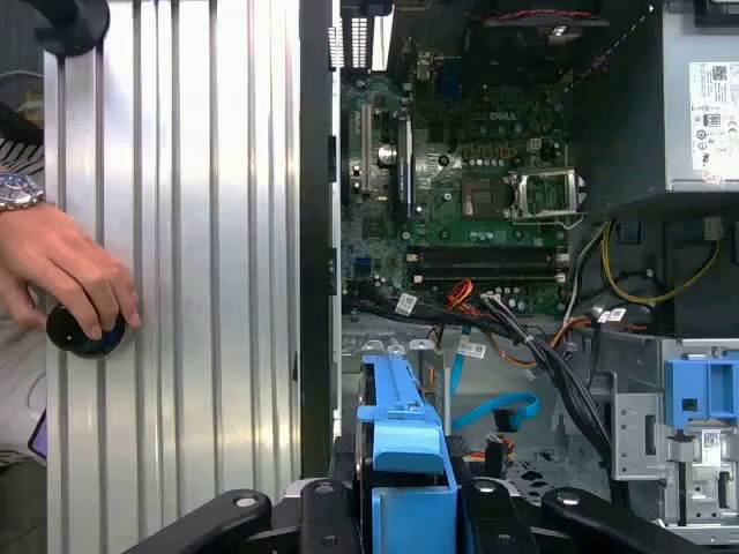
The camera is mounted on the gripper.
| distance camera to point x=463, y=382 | 48.0 cm |
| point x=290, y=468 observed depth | 47.9 cm |
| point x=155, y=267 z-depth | 47.7 cm |
